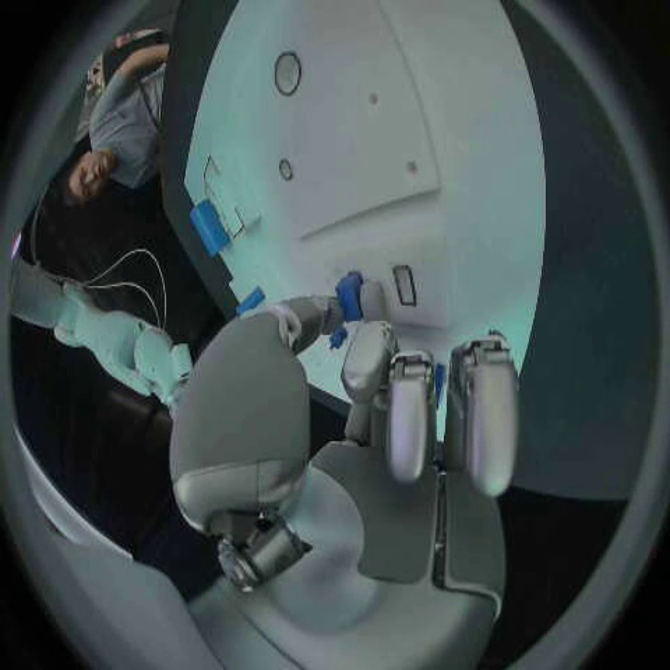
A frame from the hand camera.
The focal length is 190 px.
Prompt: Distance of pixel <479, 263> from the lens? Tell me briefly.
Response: 80 millimeters from the camera.

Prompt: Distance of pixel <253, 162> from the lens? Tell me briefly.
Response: 121 millimeters from the camera.

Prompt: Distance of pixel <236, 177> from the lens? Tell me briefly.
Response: 139 millimeters from the camera.

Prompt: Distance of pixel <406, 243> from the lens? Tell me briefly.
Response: 95 millimeters from the camera.

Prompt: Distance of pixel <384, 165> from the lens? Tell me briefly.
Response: 76 millimeters from the camera.

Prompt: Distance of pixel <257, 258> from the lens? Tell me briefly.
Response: 213 millimeters from the camera.

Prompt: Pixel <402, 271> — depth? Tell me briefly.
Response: Somewhere near 107 millimeters.

